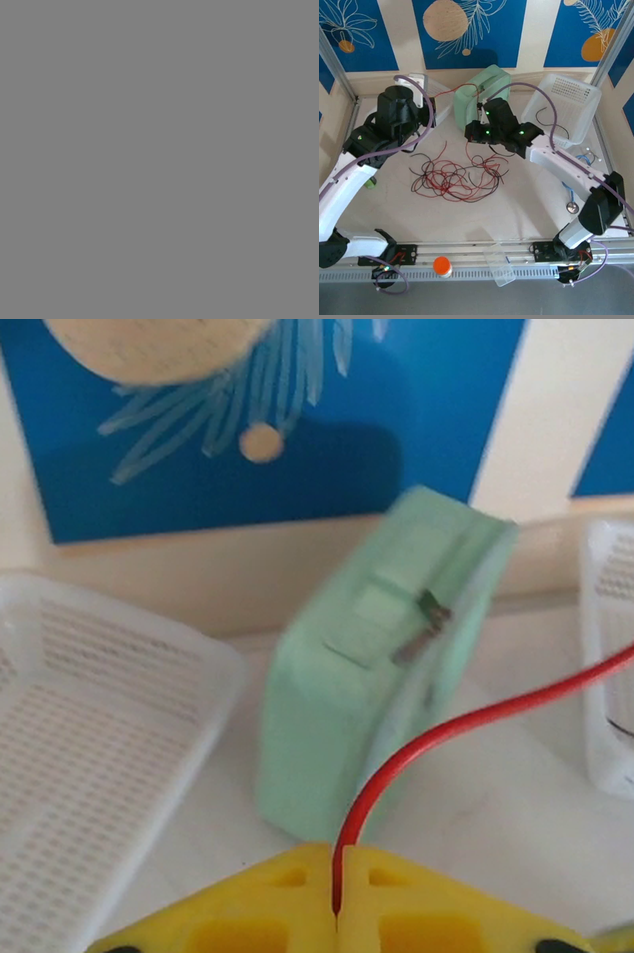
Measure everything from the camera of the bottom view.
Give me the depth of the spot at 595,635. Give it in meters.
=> Approximately 0.585 meters
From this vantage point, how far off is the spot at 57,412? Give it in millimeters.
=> Approximately 478 millimeters
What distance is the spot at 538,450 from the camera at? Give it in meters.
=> Approximately 0.633 meters
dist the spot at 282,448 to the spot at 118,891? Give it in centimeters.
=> Approximately 37.7 centimeters
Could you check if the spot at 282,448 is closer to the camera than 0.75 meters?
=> Yes
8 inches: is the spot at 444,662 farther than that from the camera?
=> Yes
